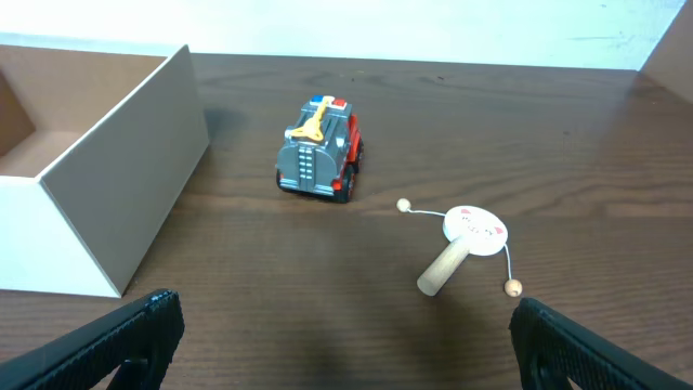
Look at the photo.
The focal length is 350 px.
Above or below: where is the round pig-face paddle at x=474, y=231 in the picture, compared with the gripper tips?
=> Above.
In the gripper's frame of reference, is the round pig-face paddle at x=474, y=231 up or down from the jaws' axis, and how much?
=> Down: 0.068 m.
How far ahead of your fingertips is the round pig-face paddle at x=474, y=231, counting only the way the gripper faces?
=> 0.164 m.
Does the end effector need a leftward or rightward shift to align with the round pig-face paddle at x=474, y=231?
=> Right.
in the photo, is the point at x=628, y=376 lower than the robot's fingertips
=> Yes.
